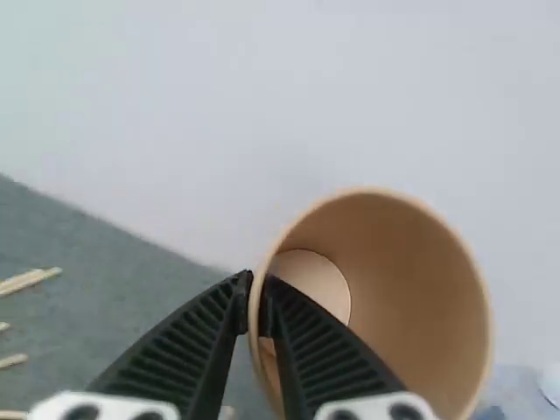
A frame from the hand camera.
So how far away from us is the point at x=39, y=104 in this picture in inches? 18.6
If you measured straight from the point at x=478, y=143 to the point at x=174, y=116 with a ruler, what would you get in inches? 13.7
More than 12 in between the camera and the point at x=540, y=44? yep
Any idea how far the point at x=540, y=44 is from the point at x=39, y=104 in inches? 21.7
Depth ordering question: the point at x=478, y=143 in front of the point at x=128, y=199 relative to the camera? yep
